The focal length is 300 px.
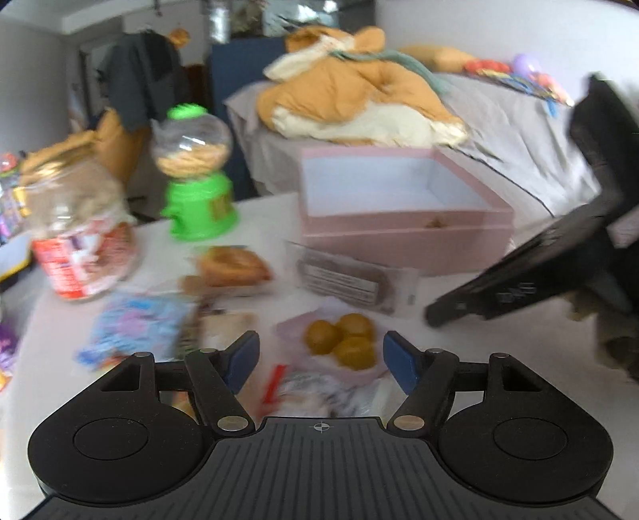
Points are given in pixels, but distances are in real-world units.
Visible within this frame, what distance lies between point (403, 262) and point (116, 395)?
0.235 meters

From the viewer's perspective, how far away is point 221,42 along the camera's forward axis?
43.71 inches

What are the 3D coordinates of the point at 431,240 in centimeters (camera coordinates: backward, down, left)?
(-24.3, -2.0, -9.5)

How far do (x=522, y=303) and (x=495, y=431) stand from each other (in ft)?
0.266

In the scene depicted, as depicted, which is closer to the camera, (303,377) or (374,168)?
(303,377)

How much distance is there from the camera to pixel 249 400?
153 millimetres

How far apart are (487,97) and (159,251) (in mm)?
1078

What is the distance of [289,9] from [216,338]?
183.7 cm

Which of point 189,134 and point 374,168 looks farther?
point 374,168

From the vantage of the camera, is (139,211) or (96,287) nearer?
(96,287)

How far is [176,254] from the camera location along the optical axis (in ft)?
0.986

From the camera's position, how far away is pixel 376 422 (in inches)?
2.38

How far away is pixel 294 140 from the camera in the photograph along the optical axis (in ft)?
3.331

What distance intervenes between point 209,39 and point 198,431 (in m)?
1.665

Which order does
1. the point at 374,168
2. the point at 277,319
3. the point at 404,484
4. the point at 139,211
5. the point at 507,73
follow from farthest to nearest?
the point at 139,211, the point at 507,73, the point at 374,168, the point at 277,319, the point at 404,484

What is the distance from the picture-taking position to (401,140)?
75.9 centimetres

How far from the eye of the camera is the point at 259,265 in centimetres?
24.4

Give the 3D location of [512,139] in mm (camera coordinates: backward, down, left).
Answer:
(-768, -407, -632)

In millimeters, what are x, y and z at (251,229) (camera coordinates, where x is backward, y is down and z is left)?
(-337, -40, 80)

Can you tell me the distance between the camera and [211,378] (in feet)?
0.256

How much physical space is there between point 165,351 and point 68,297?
174 mm

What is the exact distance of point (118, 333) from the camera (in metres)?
0.164

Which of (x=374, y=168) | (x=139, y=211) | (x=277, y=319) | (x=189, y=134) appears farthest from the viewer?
(x=139, y=211)
